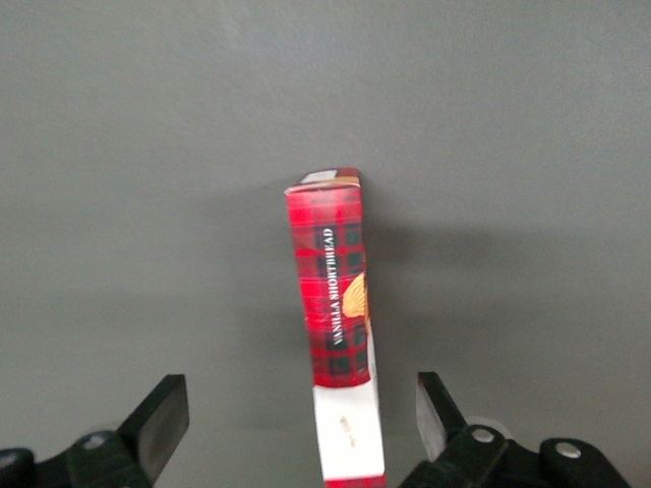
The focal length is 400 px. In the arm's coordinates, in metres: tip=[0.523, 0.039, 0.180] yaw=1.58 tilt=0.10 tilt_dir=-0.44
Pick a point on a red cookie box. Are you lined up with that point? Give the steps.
Red cookie box: at (336, 306)
Going straight down, the gripper lands at: (312, 306)
Offset right in the picture ≈ 0.014 m
Offset up in the picture ≈ 0.001 m
Picture right, in the arm's axes = (cos(yaw), sin(yaw)) = (cos(1.58), sin(1.58)) = (-0.009, 1.000)
Picture up, in the arm's axes = (-sin(yaw), cos(yaw)) = (-1.000, -0.009)
Move = offset right * picture right + offset up * picture up = 0.014 * (-0.009, 1.000) + 0.001 * (-1.000, -0.009) = (-0.001, 0.014) m
New position = tip + move = (0.523, 0.039) + (-0.001, 0.014) = (0.522, 0.053) m
Length of the move = sqrt((-0.001)^2 + 0.014^2) = 0.014 m
Lined up (within 0.02 m)? 0.014 < 0.02, so yes
